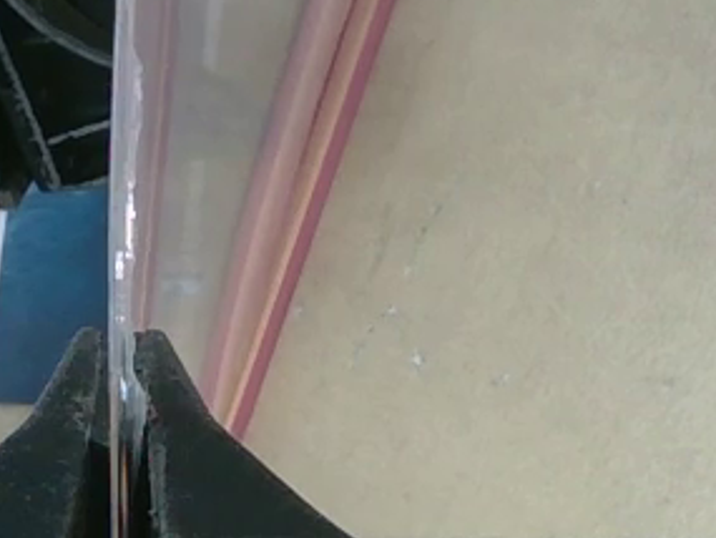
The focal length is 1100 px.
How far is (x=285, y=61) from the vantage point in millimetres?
398

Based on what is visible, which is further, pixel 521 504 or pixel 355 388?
pixel 355 388

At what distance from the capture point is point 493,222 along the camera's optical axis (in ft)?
1.08

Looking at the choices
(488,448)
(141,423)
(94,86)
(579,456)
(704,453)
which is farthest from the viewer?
(94,86)

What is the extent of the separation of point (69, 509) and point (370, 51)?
32.0cm

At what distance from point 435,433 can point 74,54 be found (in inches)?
6.94

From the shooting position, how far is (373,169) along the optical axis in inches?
14.94

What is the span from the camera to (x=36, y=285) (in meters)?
0.63

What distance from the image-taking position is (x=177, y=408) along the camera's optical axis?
11.0cm

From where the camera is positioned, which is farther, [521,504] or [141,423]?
[521,504]

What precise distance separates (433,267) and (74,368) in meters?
0.23

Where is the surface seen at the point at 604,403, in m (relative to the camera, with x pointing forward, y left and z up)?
(0.288, -0.059, -0.033)

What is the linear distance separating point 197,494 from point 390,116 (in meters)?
0.30

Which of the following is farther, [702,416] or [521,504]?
[521,504]

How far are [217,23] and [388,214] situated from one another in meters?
0.10

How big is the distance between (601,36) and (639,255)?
6.2cm

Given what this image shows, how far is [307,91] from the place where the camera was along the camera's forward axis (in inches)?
15.46

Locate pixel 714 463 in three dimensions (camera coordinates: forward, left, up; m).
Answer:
(0.261, -0.076, -0.043)

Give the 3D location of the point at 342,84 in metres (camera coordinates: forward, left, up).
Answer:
(0.391, 0.007, 0.065)

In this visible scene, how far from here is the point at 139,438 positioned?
0.10 metres

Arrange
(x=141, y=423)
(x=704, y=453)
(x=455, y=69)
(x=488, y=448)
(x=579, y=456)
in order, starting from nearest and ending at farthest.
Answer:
(x=141, y=423) < (x=704, y=453) < (x=579, y=456) < (x=488, y=448) < (x=455, y=69)

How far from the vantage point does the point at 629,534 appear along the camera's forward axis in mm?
276

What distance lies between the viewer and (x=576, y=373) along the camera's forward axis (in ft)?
0.97
